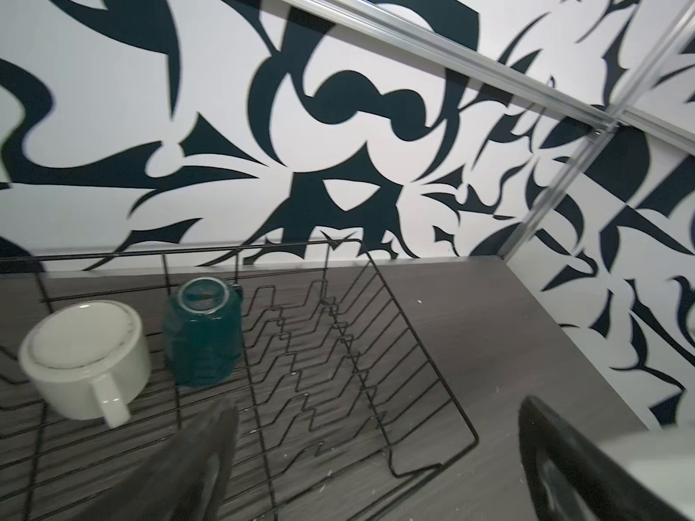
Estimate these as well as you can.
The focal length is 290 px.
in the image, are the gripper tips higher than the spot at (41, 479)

Yes

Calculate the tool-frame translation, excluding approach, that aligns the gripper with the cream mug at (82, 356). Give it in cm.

25.7cm to the left; 10.6cm down

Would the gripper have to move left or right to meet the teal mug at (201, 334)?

Left

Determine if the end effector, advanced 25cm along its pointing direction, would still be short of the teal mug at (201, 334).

No

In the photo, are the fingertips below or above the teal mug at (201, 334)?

Below

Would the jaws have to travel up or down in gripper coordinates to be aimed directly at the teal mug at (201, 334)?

Down

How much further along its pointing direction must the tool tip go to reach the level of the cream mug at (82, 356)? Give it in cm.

About 12.8cm

